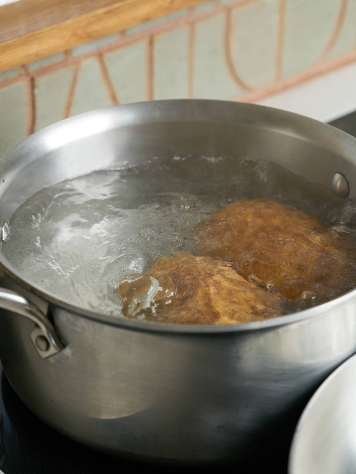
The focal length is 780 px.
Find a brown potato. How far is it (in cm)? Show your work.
Pixel: (195, 293)
Edges: (118, 288), (279, 300)
Span in the image = sqrt((279 - 118)**2 + (300 - 288)**2) = 161 px
Physical span ~ 10.0 cm
Distance from the camera = focal length * physical span / span in the image = 780 * 10.0 / 161 = 48.4 cm
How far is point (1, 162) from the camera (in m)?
0.51
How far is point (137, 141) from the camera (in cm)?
58.1
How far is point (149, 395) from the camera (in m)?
0.44
